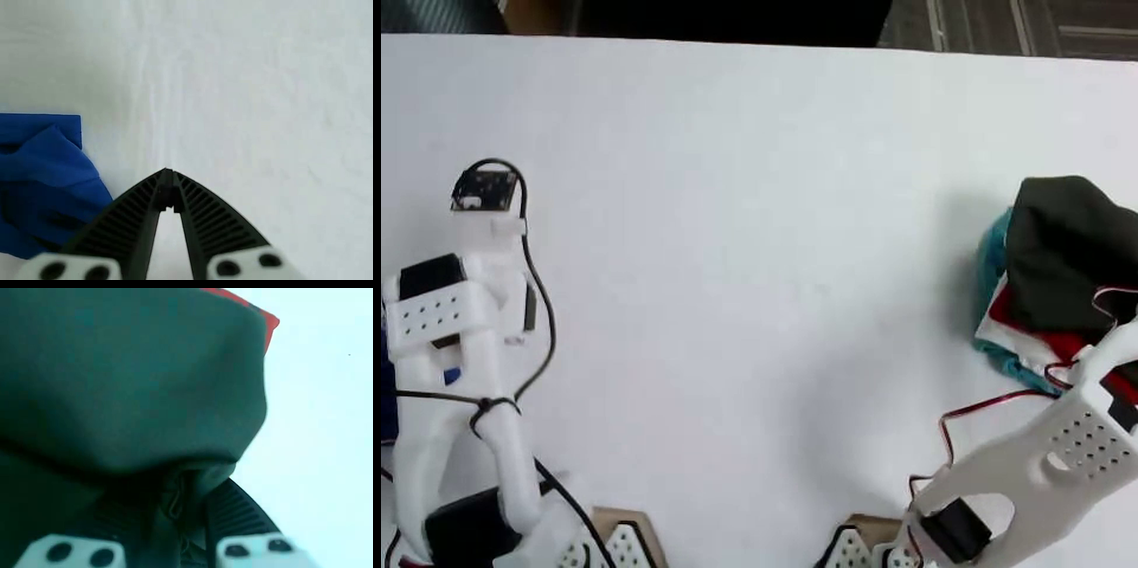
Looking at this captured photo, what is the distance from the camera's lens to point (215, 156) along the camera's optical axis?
0.595 feet

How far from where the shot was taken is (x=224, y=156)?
0.181 m

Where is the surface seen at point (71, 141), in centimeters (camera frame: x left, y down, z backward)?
(7.8, 0.1, -17.8)

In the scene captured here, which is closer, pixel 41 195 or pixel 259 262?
pixel 259 262

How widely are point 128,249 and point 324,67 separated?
6.07 inches

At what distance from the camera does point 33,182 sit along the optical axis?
0.175m

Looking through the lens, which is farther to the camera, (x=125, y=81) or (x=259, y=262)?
(x=125, y=81)

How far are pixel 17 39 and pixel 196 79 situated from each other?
120 millimetres

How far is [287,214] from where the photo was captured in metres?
0.187

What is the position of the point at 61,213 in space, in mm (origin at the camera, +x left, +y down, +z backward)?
(86, 51, -182)

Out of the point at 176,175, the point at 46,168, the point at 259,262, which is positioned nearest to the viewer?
the point at 259,262

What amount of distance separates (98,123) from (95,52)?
1.85 inches

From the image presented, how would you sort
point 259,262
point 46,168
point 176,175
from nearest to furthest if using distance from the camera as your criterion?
1. point 259,262
2. point 176,175
3. point 46,168

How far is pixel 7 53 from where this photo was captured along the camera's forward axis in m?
0.176

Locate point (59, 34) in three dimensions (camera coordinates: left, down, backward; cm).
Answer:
(8.2, -6.8, -17.1)

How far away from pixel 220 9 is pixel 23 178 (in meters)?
0.164

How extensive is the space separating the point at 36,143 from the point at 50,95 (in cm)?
3.5

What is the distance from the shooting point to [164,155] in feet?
0.603

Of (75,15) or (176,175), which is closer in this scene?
(176,175)

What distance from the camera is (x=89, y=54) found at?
0.172 m

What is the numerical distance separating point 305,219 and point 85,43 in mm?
191

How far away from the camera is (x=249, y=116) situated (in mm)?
174

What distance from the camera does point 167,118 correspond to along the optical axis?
0.178m
